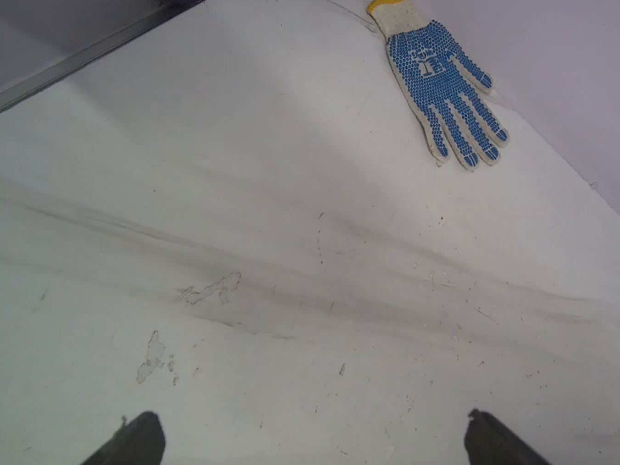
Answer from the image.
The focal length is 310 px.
Getting the TCP in line with the blue-dotted white knit glove takes 14.1 cm to the right and 9.9 cm up.
The fingertips would draw even with the blue-dotted white knit glove after a forward move of 35.4 cm.
